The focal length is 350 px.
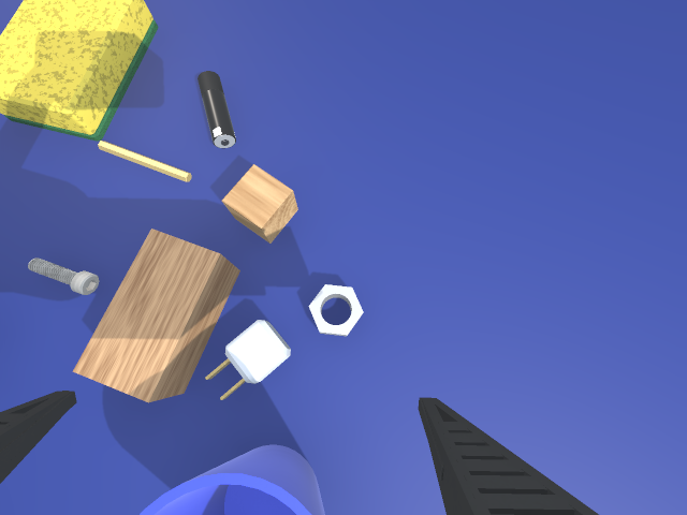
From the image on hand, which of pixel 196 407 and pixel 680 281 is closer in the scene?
pixel 196 407

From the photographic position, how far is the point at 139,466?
176 millimetres

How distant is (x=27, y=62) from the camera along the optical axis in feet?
0.672

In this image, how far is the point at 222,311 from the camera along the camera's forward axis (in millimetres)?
197

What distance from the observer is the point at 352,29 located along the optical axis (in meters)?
0.254

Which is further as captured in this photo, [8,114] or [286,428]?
[8,114]

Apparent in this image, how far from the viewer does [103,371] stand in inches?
6.04

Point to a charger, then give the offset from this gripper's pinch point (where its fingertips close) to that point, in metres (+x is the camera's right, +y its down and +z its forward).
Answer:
(254,354), offset (-0.013, 0.002, 0.060)

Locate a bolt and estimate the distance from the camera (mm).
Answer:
[67, 276], 191 mm

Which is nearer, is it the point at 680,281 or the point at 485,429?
the point at 485,429

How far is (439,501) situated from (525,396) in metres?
0.071

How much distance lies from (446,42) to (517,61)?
5.3 cm

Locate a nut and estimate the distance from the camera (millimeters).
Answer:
(334, 294), 190 millimeters

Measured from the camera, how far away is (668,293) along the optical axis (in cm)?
20.5

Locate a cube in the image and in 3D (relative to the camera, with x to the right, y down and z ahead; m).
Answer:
[261, 203], at (-0.044, -0.029, 0.186)

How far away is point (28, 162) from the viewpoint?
22.0cm

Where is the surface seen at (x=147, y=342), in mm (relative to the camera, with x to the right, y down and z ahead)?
(-89, 39, 157)

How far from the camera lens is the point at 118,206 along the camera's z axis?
21.3cm

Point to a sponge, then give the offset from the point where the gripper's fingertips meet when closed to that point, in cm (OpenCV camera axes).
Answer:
(72, 62), offset (-13.0, -16.1, 9.5)

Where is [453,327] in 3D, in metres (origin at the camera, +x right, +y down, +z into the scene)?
(0.063, 0.040, 0.197)

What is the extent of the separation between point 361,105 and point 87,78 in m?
0.166

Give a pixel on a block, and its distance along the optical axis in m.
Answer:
[159, 319], 0.160 m

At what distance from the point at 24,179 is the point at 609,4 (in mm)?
431
